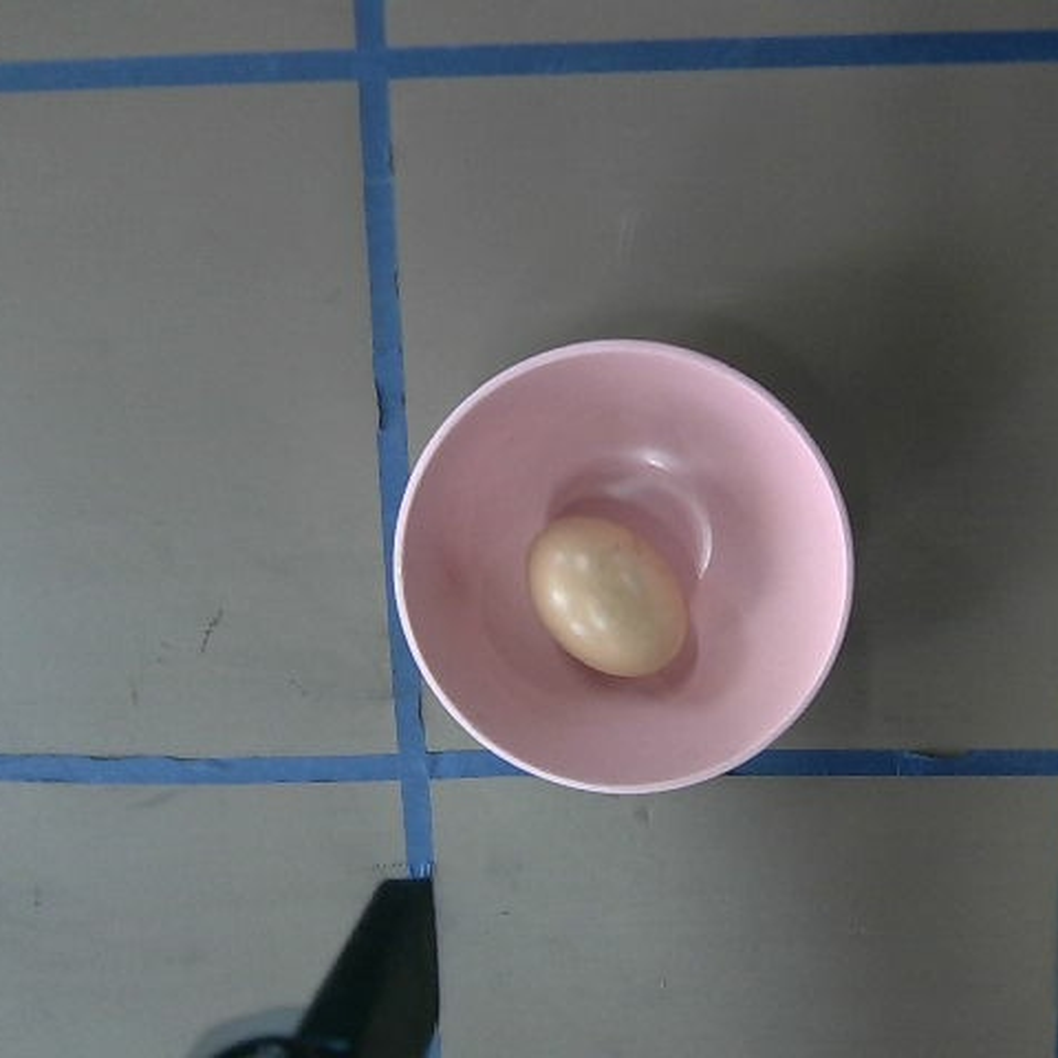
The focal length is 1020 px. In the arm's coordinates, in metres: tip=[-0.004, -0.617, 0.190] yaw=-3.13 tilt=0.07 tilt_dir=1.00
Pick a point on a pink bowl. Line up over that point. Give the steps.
Pink bowl: pixel (646, 435)
Where the gripper would land: (718, 614)
Error right in the image ≈ -0.023 m
Error up in the image ≈ 0.060 m
Image right, in the arm's axes = (cos(yaw), sin(yaw)) = (cos(-3.13), sin(-3.13)) = (-1.000, -0.012)
Image up, in the arm's axes = (-sin(yaw), cos(yaw)) = (0.012, -1.000)
Move = error right · image right + error up · image up = -0.023 · (-1.000, -0.012) + 0.060 · (0.012, -1.000) = (0.024, -0.060) m
New position = tip + move = (-0.004, -0.617) + (0.024, -0.060) = (0.020, -0.677) m
Distance to move = √(0.024² + (-0.060)²) = 0.065 m
Lined up before the move (within 0.02 m)? 0.065 ≥ 0.02, so no
